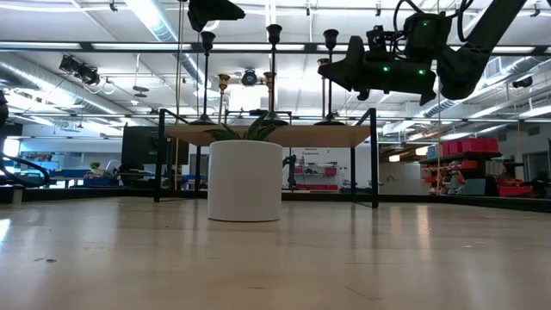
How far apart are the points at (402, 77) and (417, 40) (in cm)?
6.6
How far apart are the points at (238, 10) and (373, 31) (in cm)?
24.6
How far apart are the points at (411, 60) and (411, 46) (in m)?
0.023
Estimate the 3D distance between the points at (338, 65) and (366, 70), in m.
0.059
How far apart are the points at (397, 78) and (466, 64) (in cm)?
10.1
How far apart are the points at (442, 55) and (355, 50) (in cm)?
13.9
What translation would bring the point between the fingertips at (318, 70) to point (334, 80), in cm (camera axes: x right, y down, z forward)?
3.1, 2.5, -1.3
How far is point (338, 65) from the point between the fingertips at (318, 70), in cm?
4.8
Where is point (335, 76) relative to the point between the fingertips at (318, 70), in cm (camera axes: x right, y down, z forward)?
2.8, 2.2, -3.5
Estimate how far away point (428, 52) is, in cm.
48.9
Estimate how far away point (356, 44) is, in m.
0.463
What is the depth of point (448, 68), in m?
0.450
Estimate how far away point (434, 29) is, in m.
0.480
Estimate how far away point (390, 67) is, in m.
0.500
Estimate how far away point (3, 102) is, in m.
0.405
